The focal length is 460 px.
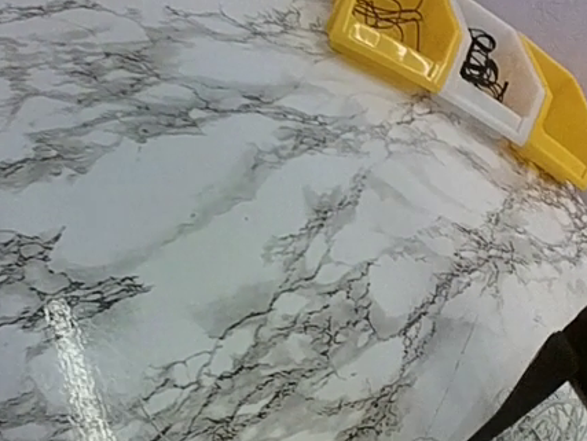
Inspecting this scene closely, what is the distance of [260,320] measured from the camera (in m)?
0.253

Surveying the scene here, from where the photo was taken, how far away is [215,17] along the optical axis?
0.388 meters

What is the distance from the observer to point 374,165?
368 mm

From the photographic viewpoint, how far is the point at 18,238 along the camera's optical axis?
0.215 metres

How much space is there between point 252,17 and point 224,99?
131 millimetres

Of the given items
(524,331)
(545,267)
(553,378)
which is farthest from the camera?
(545,267)

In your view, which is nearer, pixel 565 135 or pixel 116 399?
pixel 116 399

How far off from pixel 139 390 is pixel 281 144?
19.9 cm

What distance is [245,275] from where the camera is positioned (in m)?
0.264

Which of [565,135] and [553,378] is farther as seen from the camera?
[565,135]

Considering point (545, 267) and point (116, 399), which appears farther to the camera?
point (545, 267)

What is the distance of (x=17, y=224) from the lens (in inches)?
8.59

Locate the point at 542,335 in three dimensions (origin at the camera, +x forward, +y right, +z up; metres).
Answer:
(0.357, 0.218, -0.097)

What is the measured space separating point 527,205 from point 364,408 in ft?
1.028

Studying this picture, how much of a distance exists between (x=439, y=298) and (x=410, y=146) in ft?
0.482

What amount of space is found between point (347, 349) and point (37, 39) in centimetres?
30.7

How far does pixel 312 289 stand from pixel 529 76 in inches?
15.03

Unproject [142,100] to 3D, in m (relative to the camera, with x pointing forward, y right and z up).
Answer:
(0.300, -0.103, 0.083)

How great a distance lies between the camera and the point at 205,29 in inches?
14.66

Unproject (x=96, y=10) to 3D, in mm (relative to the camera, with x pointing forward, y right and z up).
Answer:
(332, -158, 176)

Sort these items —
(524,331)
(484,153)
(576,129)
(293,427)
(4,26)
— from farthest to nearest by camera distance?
(576,129)
(484,153)
(524,331)
(4,26)
(293,427)

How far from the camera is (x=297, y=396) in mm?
239

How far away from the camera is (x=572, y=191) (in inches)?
21.03
